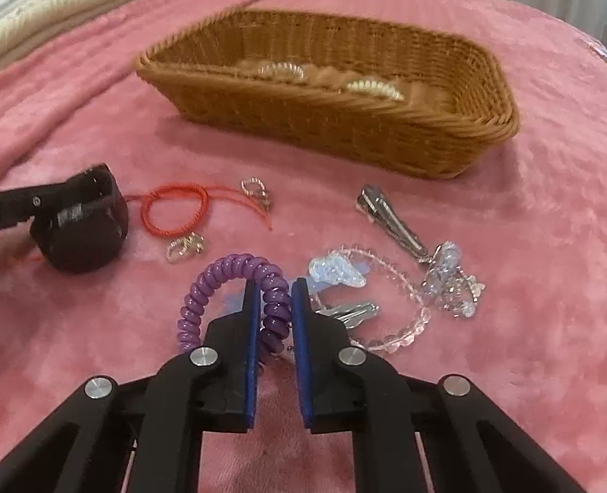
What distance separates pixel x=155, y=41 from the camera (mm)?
378 mm
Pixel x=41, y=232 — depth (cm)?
15.4 cm
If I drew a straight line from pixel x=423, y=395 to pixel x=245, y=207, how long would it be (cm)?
15.6 cm
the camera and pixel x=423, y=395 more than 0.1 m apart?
Nope
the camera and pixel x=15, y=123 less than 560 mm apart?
Yep
